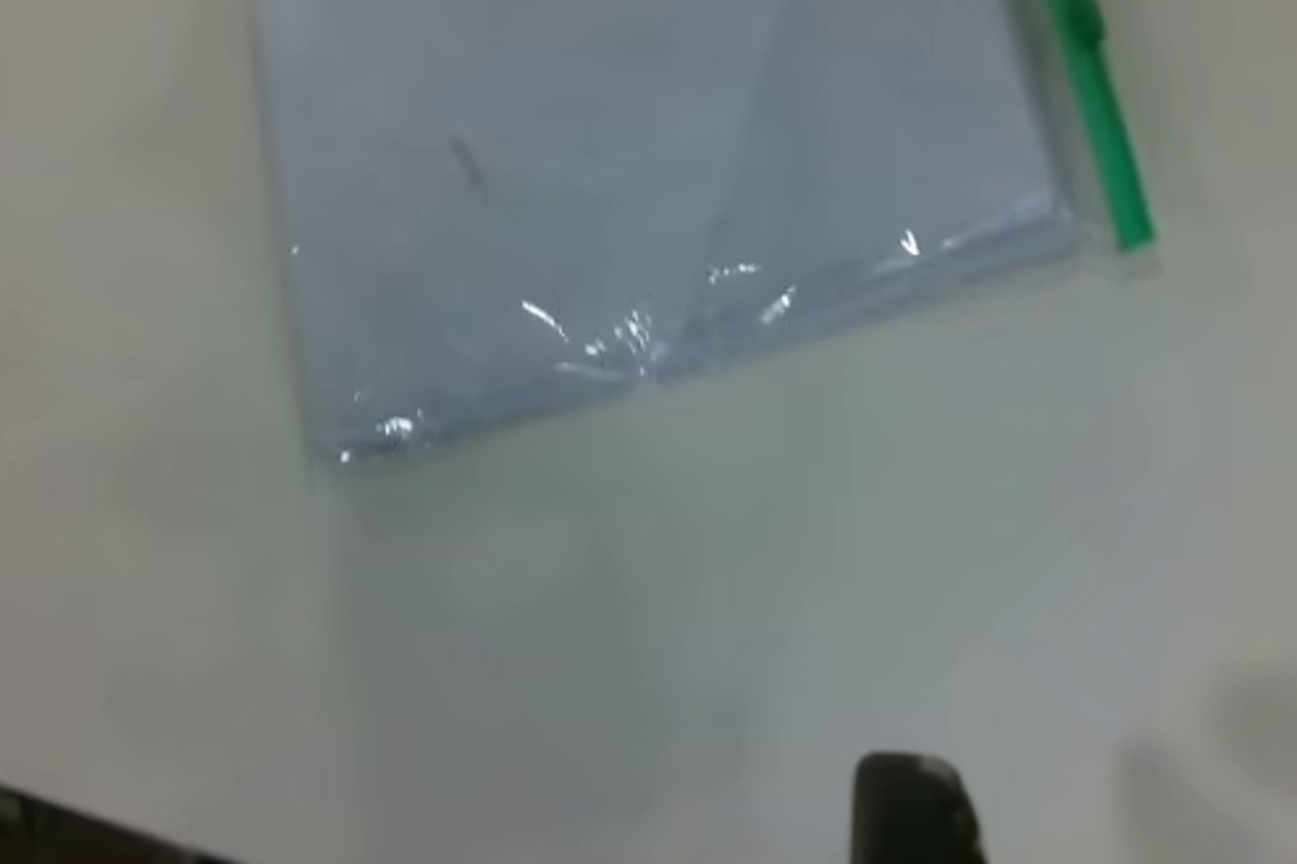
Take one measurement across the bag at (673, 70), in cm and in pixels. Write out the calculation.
Physical size ~ 21.7 cm
Edge pixels: (269, 126), (1011, 24)
Size in pixels = sqrt((1011 - 269)**2 + (126 - 24)**2) = 749 px
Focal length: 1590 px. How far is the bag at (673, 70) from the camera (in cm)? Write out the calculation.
Depth = focal length * physical size / size in pixels = 1590 * 21.7 / 749 = 46.1 cm
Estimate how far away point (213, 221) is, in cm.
48.2
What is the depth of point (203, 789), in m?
0.45
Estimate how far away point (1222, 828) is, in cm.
37.0
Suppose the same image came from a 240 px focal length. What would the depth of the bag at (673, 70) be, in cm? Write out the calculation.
Depth = focal length * physical size / size in pixels = 240 * 21.7 / 749 = 7.0 cm
